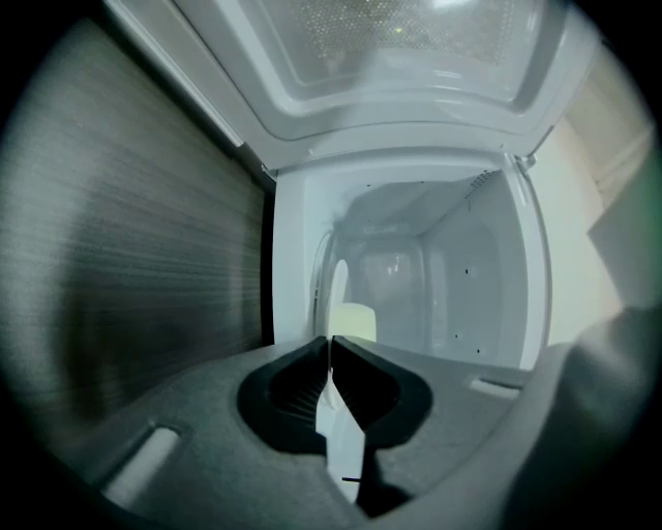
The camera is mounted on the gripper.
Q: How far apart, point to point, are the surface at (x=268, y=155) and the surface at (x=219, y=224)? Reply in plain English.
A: Roughly 63 mm.
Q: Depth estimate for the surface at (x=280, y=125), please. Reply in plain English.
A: Its depth is about 78 mm.
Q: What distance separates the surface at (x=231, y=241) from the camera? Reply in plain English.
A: I'd say 101 mm.
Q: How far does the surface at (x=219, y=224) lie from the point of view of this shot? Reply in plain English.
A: Approximately 91 mm.
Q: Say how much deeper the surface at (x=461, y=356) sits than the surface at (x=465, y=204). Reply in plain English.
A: by 31 mm
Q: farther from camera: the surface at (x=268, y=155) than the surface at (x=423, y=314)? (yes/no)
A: No
